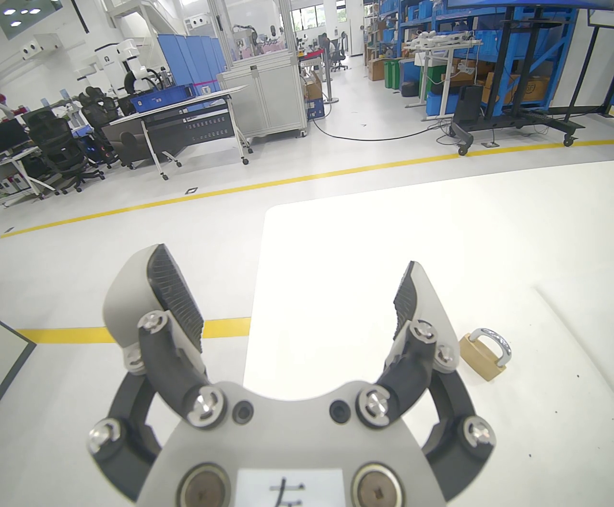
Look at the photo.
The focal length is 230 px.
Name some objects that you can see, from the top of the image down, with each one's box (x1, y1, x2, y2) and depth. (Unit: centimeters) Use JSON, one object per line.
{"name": "black wheeled stand", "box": [450, 7, 583, 156], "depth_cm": 200.1}
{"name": "blue plastic bin", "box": [454, 29, 548, 59], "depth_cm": 201.6}
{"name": "blue plastic bin", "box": [383, 29, 395, 43], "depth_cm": 495.0}
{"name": "black office chair", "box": [331, 32, 348, 72], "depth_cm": 553.2}
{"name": "white metal cabinet", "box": [218, 53, 307, 137], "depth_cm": 275.0}
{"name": "cardboard box", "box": [368, 59, 384, 81], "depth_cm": 512.5}
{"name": "green bin", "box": [384, 60, 396, 88], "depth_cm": 429.7}
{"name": "cardboard box", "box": [304, 75, 323, 100], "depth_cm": 311.7}
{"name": "blue plastic bin", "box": [130, 84, 198, 112], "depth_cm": 223.1}
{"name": "black office chair", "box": [78, 87, 119, 169], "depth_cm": 289.6}
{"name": "blue plastic bin", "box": [426, 92, 459, 116], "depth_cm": 267.8}
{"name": "black office chair", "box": [30, 117, 105, 194], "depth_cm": 313.3}
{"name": "white folding table", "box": [244, 161, 614, 507], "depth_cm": 36.6}
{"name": "brass padlock", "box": [460, 328, 511, 381], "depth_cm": 22.6}

